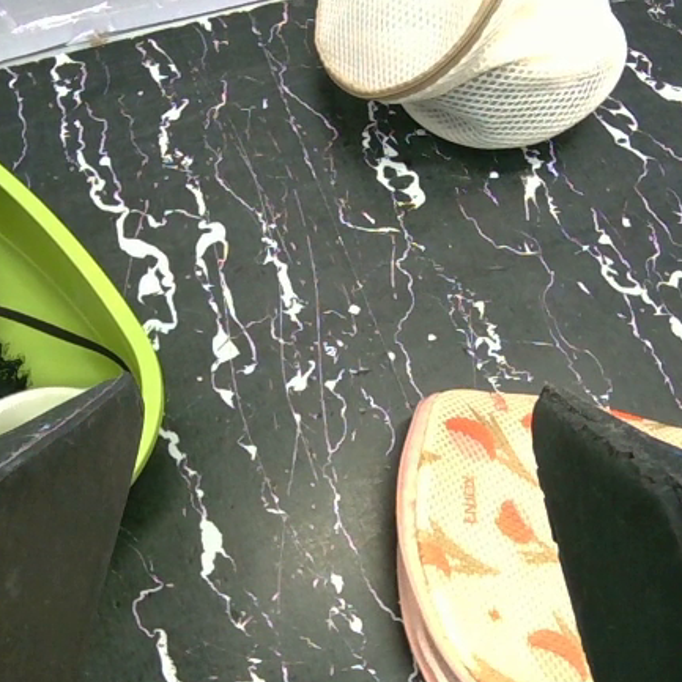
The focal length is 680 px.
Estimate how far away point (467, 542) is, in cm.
31.2
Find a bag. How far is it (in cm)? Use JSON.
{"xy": [468, 25], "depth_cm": 35.6}
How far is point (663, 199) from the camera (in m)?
0.449
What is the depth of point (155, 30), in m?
0.492
